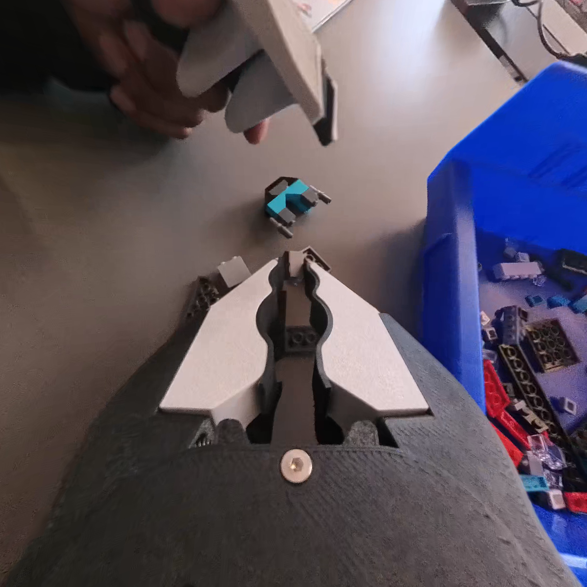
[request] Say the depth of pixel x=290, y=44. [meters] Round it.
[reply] Close to 0.09m.
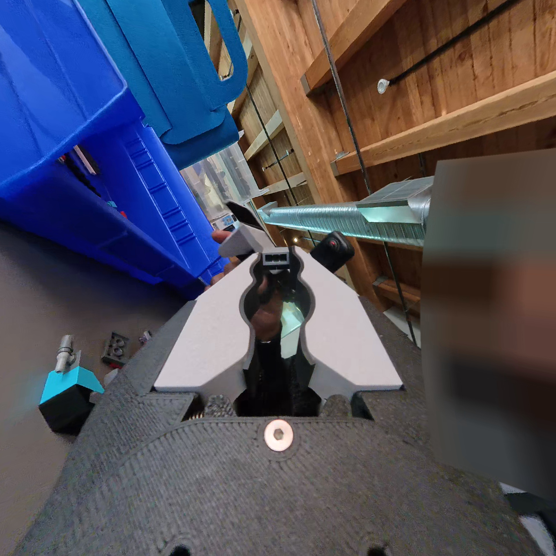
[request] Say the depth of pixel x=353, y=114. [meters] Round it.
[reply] Close to 3.26m.
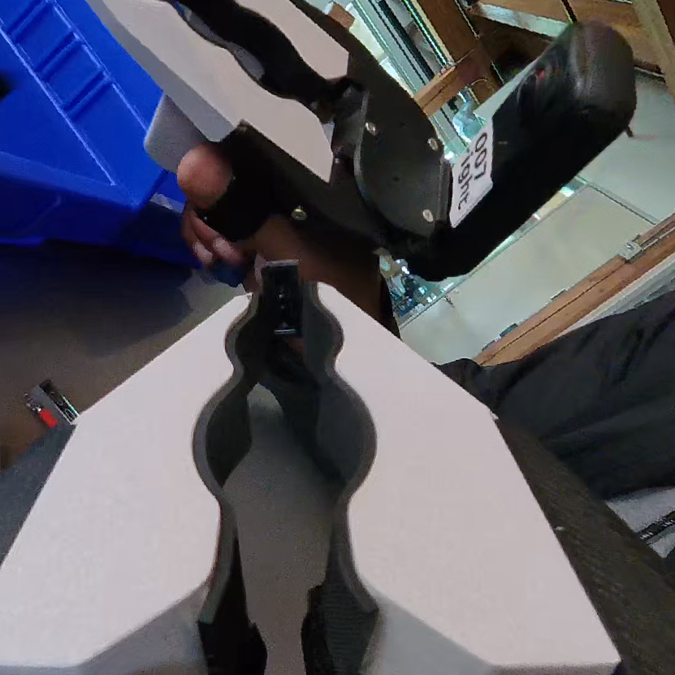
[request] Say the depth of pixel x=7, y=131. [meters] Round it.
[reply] Close to 0.30m.
